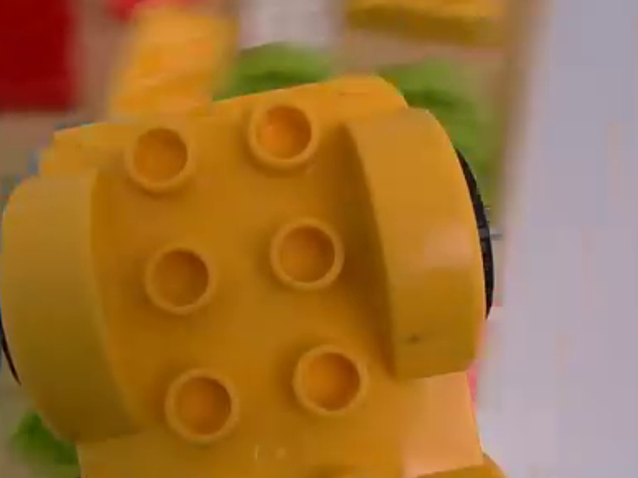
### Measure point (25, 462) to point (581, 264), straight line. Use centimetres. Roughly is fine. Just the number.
21

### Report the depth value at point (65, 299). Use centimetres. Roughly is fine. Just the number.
7

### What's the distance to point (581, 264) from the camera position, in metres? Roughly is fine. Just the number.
0.25

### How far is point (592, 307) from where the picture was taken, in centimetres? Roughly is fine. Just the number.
24

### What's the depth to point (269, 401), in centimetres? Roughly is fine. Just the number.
8

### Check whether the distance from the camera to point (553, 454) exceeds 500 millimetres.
no

